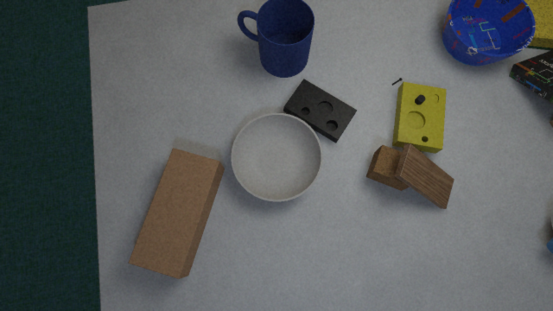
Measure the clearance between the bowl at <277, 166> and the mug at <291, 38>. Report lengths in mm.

79mm

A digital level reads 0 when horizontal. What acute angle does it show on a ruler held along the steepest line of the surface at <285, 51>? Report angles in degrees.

90°

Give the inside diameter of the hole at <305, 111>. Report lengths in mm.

14mm

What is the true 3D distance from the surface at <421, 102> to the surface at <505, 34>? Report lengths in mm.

218mm

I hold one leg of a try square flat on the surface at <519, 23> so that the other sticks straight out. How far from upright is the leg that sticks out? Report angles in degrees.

75°

